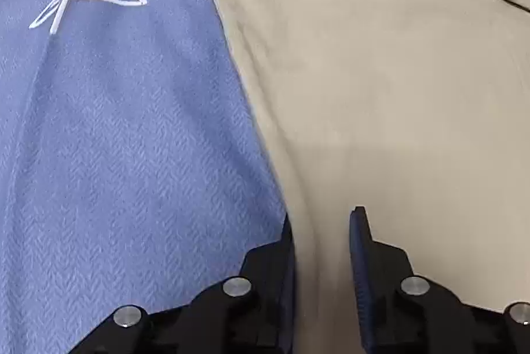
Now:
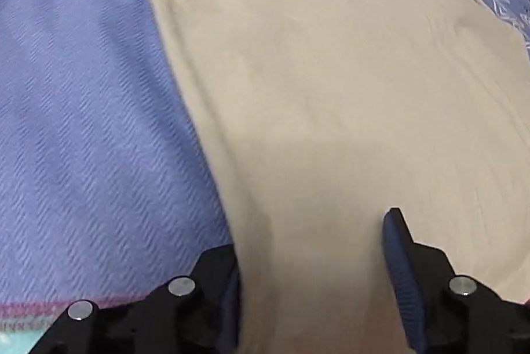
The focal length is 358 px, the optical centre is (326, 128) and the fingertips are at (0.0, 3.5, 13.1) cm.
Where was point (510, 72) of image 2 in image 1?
out of view
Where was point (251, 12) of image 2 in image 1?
[339, 67]
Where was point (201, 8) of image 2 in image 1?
[283, 66]
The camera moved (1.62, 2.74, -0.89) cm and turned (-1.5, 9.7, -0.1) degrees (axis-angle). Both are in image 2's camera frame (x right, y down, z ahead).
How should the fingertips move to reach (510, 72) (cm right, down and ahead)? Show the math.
Match in image 1: out of view, so can't triangulate
Depth ≈ 30.6 cm
Right of the camera ≈ 17.6 cm
Down from the camera ≈ -5.3 cm
From the fingertips = (right, down, depth) − fingertips = (17.6, -5.3, 30.6) − (0.0, 3.5, 13.1) = (17.6, -8.8, 17.5) cm
Between the fingers? no
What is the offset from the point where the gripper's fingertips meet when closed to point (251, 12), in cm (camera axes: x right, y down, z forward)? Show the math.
Match in image 1: (339, 67)
Lens distortion: too large to triangulate
Depth ≈ 18.3 cm
Right of the camera ≈ -4.0 cm
Down from the camera ≈ -6.3 cm
From the fingertips = (right, down, depth) − fingertips = (-4.0, -6.3, 18.3) − (0.0, 3.5, 13.1) = (-4.0, -9.8, 5.2) cm
Between the fingers? no
